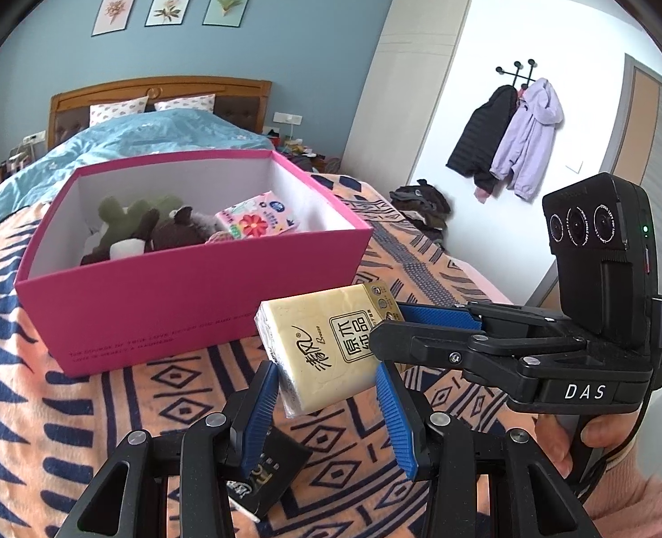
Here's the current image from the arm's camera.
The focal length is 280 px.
depth at the open pink box at pixel (184, 304) (centimeters): 18
depth reading for the small dark packet at pixel (269, 474) (centimeters): 13
3D distance between the pink flowered tissue pack at pixel (255, 219) and the open pink box at pixel (184, 304) (centimeters): 12
the pink flowered tissue pack at pixel (255, 219) to the spot at (291, 339) depth separation (centimeters): 15
further back: the green plush toy at pixel (125, 215) or the spot at (151, 96): spot at (151, 96)
range to the brown plush toy at pixel (179, 232) (centimeters): 23
the spot at (159, 159) depth (from camera) (centimeters): 29
